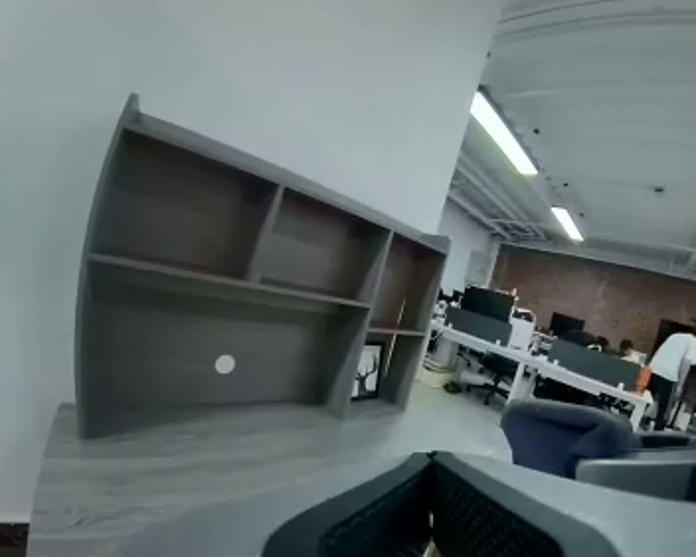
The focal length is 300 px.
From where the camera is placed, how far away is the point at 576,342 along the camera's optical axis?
8.172 ft

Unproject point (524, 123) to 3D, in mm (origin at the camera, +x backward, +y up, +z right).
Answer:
(-2470, 1619, 1654)

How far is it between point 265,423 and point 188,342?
266 millimetres

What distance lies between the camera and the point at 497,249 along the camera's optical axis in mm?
4781

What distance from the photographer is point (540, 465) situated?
0.412 ft

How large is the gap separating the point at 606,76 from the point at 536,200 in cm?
256.2

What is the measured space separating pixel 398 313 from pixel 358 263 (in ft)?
0.926

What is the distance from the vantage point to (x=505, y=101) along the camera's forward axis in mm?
2307

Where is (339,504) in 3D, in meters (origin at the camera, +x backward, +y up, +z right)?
(-0.063, -0.055, -0.005)

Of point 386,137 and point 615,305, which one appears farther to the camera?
point 615,305

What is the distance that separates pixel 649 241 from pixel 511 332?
326.8 centimetres

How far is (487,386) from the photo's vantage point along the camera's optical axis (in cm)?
317.7

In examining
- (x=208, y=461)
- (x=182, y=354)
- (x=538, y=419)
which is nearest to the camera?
(x=538, y=419)

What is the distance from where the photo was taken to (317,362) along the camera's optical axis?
0.899 meters

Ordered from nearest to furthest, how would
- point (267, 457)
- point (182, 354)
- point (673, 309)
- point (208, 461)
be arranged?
1. point (208, 461)
2. point (267, 457)
3. point (182, 354)
4. point (673, 309)

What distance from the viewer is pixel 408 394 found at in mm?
953

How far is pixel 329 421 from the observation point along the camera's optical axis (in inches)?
31.19

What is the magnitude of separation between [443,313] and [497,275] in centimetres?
209.0

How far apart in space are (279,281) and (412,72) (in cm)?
80.4

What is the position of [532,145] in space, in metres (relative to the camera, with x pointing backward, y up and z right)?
(-2.738, 1.546, 1.928)

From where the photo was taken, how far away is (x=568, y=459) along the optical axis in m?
0.113

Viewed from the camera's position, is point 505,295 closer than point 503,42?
No

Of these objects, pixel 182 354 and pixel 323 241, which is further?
pixel 323 241
